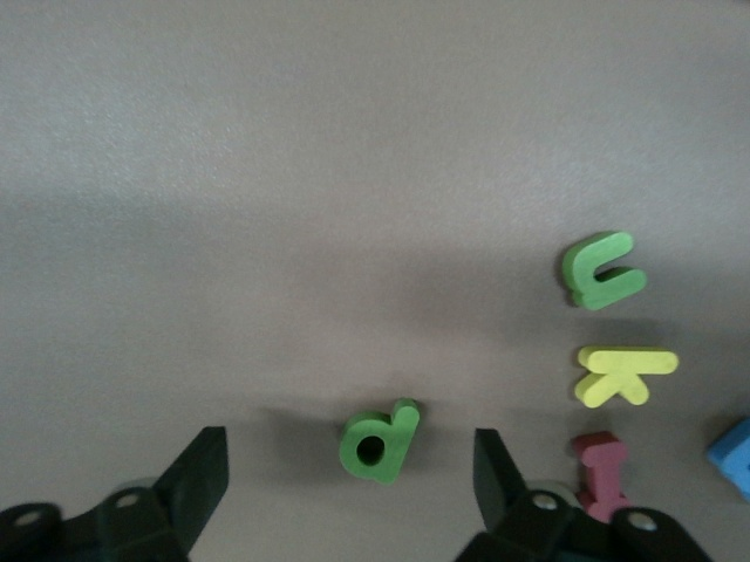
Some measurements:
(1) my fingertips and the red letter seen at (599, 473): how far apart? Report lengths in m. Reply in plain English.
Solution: The straight-line distance between the gripper tips and the red letter seen at (599, 473) is 0.095 m.
